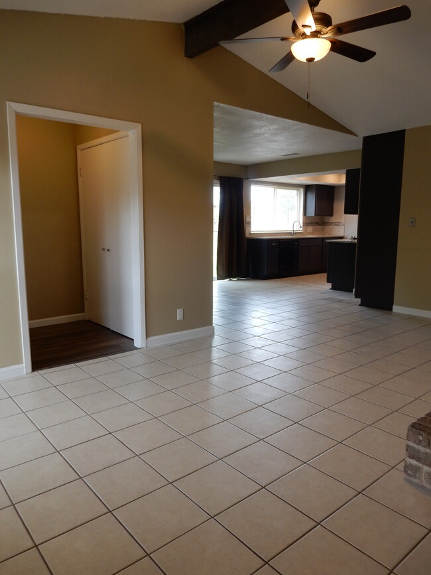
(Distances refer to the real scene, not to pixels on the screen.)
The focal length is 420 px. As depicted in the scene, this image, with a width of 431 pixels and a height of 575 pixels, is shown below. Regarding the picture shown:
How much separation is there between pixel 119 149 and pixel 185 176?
2.32 feet

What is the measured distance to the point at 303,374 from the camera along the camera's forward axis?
3.51 meters

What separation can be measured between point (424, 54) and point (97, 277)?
411 cm

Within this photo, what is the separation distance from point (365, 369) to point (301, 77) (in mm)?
3259

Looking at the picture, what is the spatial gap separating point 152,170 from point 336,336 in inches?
106

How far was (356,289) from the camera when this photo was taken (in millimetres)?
6438

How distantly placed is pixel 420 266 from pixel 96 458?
16.3ft

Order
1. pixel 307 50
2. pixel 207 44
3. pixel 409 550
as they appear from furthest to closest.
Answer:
pixel 207 44 → pixel 307 50 → pixel 409 550

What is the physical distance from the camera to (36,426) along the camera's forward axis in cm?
262

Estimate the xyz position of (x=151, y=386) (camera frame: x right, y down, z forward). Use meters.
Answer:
(-0.50, 0.77, 3.24)

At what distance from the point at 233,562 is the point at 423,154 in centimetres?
547

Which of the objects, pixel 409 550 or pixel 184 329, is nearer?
pixel 409 550

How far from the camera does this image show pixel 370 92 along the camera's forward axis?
4.79m

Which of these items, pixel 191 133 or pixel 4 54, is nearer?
pixel 4 54

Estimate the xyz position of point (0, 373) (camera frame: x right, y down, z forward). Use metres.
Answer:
(-1.72, 0.69, 3.33)

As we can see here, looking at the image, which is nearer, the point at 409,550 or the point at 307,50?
the point at 409,550

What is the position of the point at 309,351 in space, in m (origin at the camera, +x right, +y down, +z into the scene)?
(0.93, 0.64, 4.14)

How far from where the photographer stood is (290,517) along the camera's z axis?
5.99 feet

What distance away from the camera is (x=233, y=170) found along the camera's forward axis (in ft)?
29.4

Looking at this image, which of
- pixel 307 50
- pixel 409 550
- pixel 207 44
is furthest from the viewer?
pixel 207 44

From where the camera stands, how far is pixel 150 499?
76.3 inches

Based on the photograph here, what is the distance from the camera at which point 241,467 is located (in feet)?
7.18

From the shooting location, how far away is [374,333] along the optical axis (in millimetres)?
4852
